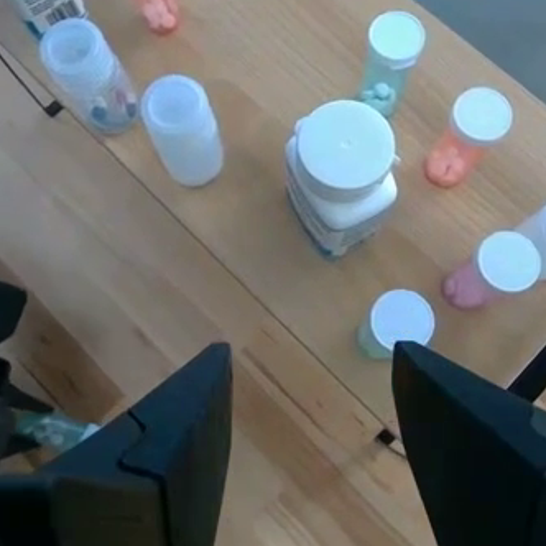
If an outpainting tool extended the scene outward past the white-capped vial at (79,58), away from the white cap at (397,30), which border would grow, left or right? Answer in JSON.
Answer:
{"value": "left"}
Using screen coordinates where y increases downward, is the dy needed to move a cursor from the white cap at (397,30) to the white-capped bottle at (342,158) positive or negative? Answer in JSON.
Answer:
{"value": "positive"}
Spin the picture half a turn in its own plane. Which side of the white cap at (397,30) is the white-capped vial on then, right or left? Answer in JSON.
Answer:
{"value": "right"}
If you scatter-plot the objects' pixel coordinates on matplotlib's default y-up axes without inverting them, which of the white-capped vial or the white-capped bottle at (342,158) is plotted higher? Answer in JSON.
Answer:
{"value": "the white-capped bottle"}
